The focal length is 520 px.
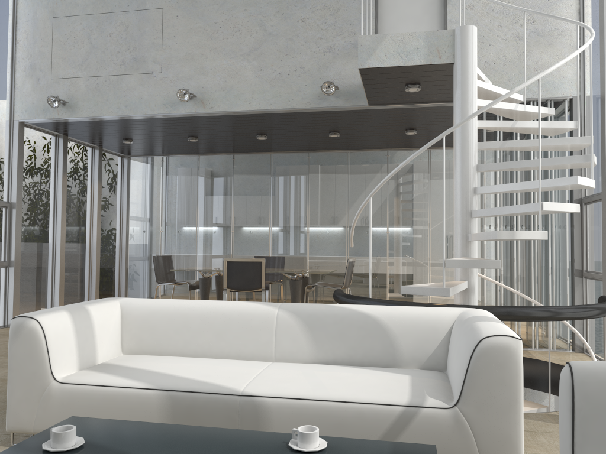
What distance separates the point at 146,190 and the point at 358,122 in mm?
4481

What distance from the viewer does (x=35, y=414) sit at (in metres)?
2.73

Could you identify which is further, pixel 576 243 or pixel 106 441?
pixel 576 243

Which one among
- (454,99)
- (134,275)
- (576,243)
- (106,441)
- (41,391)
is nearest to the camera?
(106,441)

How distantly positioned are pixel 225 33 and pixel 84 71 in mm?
1915

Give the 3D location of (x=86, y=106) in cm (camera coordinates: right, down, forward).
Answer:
(-275, -154, 667)

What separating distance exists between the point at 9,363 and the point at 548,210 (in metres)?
3.44

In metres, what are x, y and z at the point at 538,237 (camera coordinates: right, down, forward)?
(1.61, 0.07, 3.58)

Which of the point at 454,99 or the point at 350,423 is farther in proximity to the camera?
the point at 454,99

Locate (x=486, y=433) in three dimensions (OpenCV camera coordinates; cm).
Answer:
(80, 90, 230)

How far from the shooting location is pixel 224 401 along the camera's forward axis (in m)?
2.54

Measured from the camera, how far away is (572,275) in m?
5.56

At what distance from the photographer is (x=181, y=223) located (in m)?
9.31

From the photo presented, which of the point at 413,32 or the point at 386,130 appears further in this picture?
the point at 386,130

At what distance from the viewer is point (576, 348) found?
5.46 m

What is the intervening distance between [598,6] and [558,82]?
2.58ft

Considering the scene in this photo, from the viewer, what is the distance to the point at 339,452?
176 cm

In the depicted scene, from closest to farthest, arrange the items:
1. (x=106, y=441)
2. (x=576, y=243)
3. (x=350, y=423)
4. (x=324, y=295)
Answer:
1. (x=106, y=441)
2. (x=350, y=423)
3. (x=576, y=243)
4. (x=324, y=295)

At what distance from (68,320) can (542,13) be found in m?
4.92

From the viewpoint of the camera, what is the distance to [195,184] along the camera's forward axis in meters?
9.32

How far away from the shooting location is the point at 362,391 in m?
2.54

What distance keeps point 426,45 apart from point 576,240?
104 inches

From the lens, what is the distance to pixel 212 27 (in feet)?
20.9
